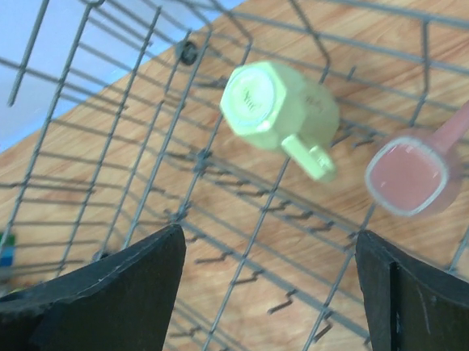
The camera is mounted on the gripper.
If the pink mug at pixel (412, 173) is tapped gently on its right side as the camera sees it, so it shifts a bit, are the green mug at pixel (279, 105) and the pink mug at pixel (412, 173) closer together or further apart afterwards?
Answer: Closer together
Pushing the green mug at pixel (279, 105) in a straight line until it touches the pink mug at pixel (412, 173): which way does the green mug at pixel (279, 105) travel in the camera's view, right or left?
Answer: Right
Plotting raw top-origin pixel (x, y) centers on a standard y-up chart, which point sits nearer the chart's top, the pink mug at pixel (412, 173) or the green mug at pixel (279, 105)?
Answer: The pink mug
